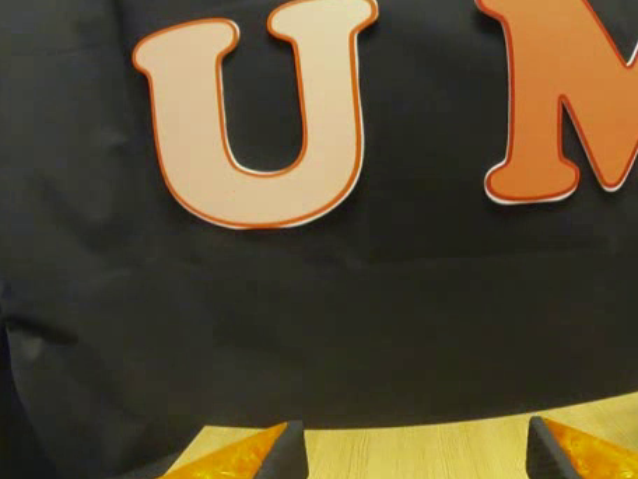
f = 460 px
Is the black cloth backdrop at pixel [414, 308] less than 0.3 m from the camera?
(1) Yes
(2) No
(2)
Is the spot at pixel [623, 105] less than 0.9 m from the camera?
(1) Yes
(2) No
(1)
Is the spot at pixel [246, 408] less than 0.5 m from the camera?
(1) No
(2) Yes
(1)
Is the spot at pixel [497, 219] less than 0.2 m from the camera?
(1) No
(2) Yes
(1)
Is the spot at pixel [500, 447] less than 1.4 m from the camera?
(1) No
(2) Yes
(2)
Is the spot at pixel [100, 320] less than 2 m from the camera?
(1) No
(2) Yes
(2)
